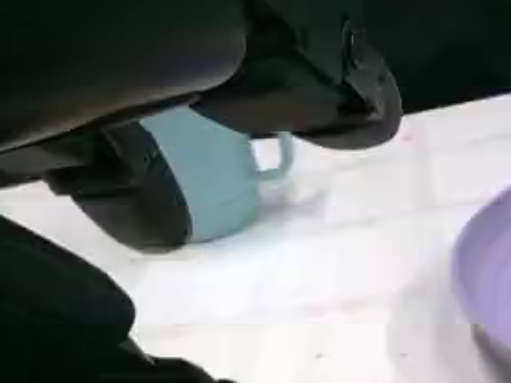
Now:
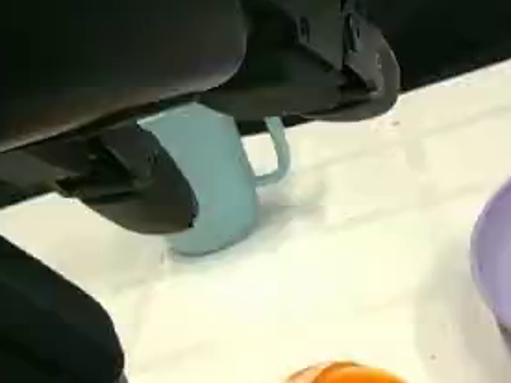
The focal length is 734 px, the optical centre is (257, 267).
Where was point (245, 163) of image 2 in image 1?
[249, 157]
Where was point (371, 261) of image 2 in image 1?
[360, 262]
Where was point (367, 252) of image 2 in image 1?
[358, 253]
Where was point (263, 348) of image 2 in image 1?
[240, 333]
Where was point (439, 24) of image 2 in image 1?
[470, 57]
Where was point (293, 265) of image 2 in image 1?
[284, 259]
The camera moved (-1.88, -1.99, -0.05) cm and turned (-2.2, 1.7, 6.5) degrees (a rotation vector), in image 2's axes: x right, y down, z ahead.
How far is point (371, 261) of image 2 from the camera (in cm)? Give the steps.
Match in image 1: (360, 262)
Lens distortion: small
Corrected for the turn = (360, 262) rotated by (2.2, -1.7, -6.5) degrees = (335, 224)
Disparity in y = 224 - 261 = -37 px
Pixels from centre = 224 - 267 = -43 px
Depth = (focal length · move down - pixels from centre · move ahead) / disparity = (734 · (-1.99) - (-43) · (-0.05)) / (-37) = (-1460.66 - 2.15) / (-37) = -1462.81 / (-37) = 39.5 cm
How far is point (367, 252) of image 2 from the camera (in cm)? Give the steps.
Match in image 1: (358, 253)
Lens distortion: small
Corrected for the turn = (358, 253) rotated by (2.2, -1.7, -6.5) degrees = (332, 215)
Disparity in y = 215 - 252 = -37 px
Pixels from centre = 215 - 267 = -52 px
Depth = (focal length · move down - pixels from centre · move ahead) / disparity = (734 · (-1.99) - (-52) · (-0.05)) / (-37) = (-1460.66 - 2.6) / (-37) = -1463.26 / (-37) = 39.5 cm
